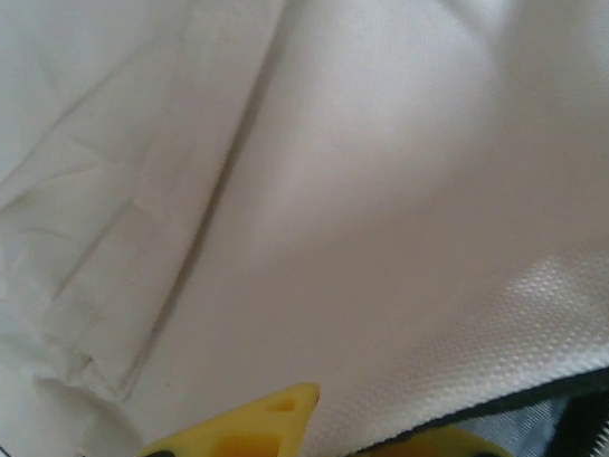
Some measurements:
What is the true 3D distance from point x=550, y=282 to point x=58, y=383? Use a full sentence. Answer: Point x=58, y=383 lies at a distance from point x=550, y=282 of about 23.6 cm.
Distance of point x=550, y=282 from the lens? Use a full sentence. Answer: Point x=550, y=282 lies at roughly 6.3 cm from the camera.
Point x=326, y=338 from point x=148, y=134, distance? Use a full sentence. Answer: The direct distance between point x=326, y=338 and point x=148, y=134 works out to 10.0 cm.
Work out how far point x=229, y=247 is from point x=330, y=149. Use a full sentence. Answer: The 3D distance between point x=229, y=247 and point x=330, y=149 comes to 5.3 cm.
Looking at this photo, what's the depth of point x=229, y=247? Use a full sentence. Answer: The distance from the camera to point x=229, y=247 comes out to 16.5 cm.
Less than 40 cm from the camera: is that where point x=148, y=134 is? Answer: yep
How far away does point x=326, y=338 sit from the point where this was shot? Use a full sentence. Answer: Point x=326, y=338 has a depth from the camera of 15.0 cm.
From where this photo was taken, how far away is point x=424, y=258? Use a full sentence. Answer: In this image, the depth of point x=424, y=258 is roughly 13.5 cm.
